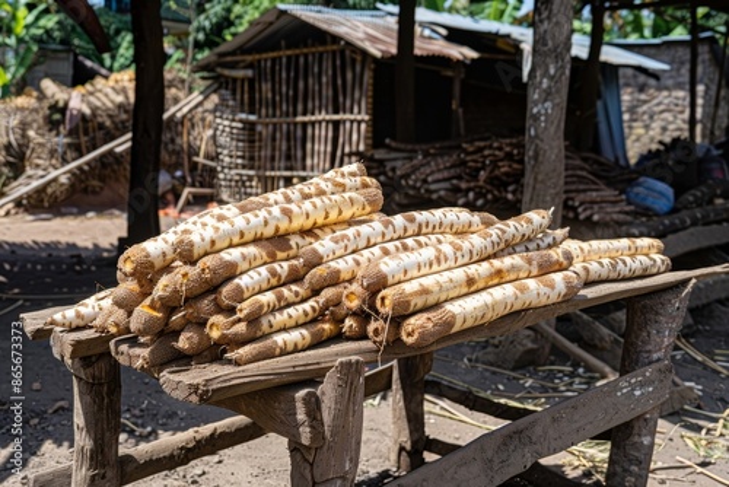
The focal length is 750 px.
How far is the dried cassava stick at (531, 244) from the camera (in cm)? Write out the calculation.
Endpoints: (490, 257), (569, 231)
True size ≈ 34.9 cm
Size in the image = sqrt((569 - 490)^2 + (257 - 231)^2) = 83 px
Distance from the camera = focal length * true size / size in the image = 750 * 34.9 / 83 = 315.4 cm
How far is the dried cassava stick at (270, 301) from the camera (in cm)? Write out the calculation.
Endpoints: (236, 315), (308, 288)
True size ≈ 23.4 cm
Size in the image = sqrt((308 - 236)^2 + (315 - 288)^2) = 77 px
Distance from the camera = focal length * true size / size in the image = 750 * 23.4 / 77 = 227.9 cm
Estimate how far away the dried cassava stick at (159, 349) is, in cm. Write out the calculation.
Endpoints: (136, 368), (180, 333)
True size ≈ 16.8 cm
Size in the image = sqrt((180 - 136)^2 + (368 - 333)^2) = 56 px
Distance from the camera = focal length * true size / size in the image = 750 * 16.8 / 56 = 225.0 cm
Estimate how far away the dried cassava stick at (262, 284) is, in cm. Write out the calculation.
Endpoints: (216, 299), (302, 262)
True size ≈ 28.3 cm
Size in the image = sqrt((302 - 216)^2 + (299 - 262)^2) = 94 px
Distance from the camera = focal length * true size / size in the image = 750 * 28.3 / 94 = 225.8 cm
